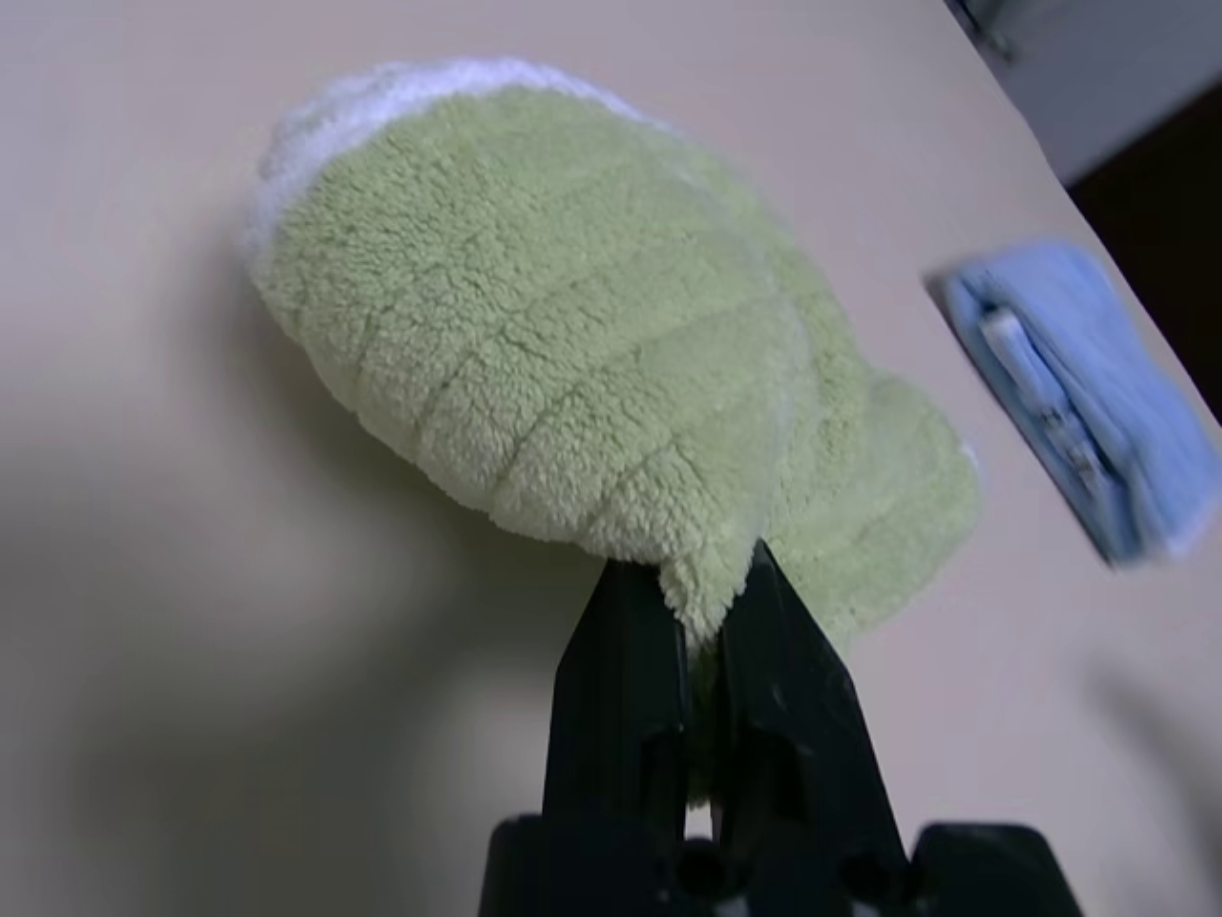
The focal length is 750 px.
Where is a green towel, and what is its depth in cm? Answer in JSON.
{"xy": [541, 291], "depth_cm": 10.2}
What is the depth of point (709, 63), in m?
0.35
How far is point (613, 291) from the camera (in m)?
0.10
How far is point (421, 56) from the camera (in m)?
0.23
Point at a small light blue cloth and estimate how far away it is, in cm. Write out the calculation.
Position in the image: (1041, 323)
Edge pixels: (999, 254), (1186, 549)
Span in pixels = √((1186 - 999)² + (549 - 254)²) = 349 px
Real span ≈ 16.8 cm
Depth = focal length × real span / span in pixels = 750 × 16.8 / 349 = 36.1 cm
